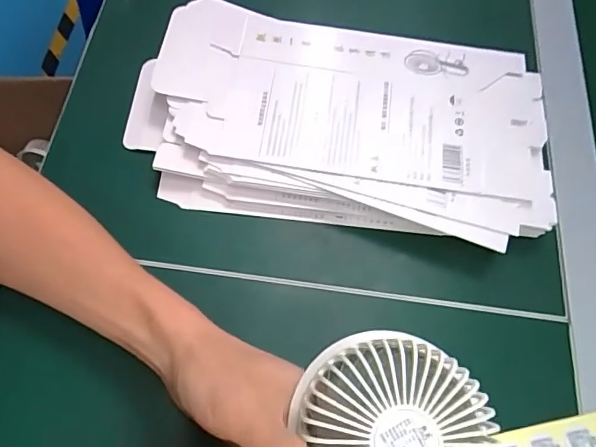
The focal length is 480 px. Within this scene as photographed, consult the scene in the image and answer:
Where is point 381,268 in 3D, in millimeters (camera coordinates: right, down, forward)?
(61, 33, 350)

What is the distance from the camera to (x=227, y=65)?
386 millimetres

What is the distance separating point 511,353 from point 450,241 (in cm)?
9.1

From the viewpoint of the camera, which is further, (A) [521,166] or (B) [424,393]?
(A) [521,166]

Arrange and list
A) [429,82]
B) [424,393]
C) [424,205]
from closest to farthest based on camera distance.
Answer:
[424,393] < [424,205] < [429,82]

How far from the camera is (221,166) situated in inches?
13.63

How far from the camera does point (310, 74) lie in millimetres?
376

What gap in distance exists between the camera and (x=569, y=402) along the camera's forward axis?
34.0 centimetres

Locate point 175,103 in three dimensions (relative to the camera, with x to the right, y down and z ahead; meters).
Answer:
(-0.094, -0.091, 0.365)

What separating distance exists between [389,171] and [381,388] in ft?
0.623

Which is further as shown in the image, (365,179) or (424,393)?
(365,179)

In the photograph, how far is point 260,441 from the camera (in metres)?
0.184

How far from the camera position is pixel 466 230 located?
1.098 feet

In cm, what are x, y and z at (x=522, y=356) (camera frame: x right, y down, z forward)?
(16.2, 9.6, 34.5)

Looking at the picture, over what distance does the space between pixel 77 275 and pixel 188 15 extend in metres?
0.243

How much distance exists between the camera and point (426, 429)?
0.185m

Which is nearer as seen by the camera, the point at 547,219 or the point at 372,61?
the point at 547,219

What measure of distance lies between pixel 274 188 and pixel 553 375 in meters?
0.241

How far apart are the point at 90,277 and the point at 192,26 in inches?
9.24

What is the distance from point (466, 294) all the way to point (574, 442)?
11.3 centimetres

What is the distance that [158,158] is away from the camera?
0.355 metres

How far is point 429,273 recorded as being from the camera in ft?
1.147

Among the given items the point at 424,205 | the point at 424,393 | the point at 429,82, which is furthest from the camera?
the point at 429,82
